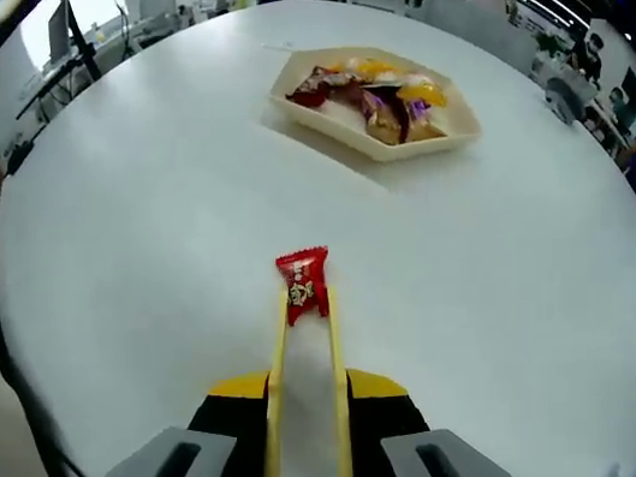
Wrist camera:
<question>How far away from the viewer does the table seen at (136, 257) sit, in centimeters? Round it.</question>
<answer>about 15 centimeters</answer>
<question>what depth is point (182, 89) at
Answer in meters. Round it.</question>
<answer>about 0.26 meters</answer>
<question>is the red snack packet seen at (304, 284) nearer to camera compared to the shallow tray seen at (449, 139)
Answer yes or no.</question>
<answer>yes</answer>
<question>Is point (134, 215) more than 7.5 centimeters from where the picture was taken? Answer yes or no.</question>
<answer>yes</answer>
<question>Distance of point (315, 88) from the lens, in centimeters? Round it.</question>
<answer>about 22 centimeters</answer>
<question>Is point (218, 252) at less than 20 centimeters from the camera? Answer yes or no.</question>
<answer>yes</answer>
